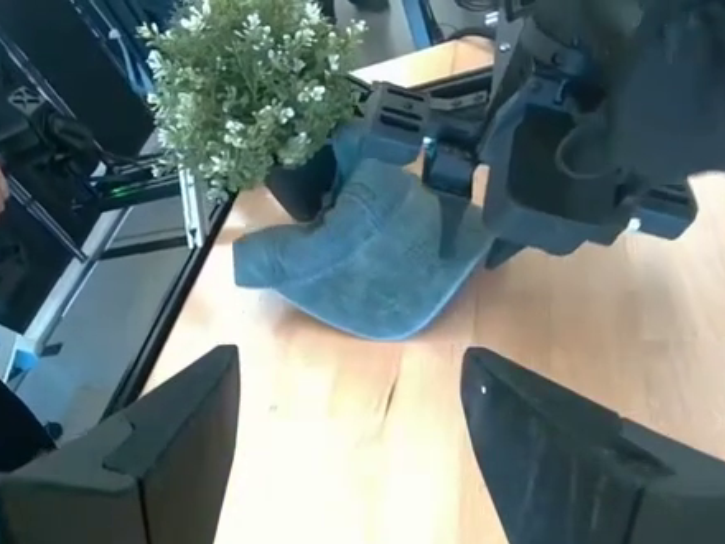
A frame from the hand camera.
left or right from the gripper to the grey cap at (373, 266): Right.
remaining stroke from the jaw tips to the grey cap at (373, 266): 10.3in.
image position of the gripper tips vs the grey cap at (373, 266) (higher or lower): Lower.
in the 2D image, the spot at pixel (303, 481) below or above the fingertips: Below.
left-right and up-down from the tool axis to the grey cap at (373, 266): 1.7in right; 2.2in down.
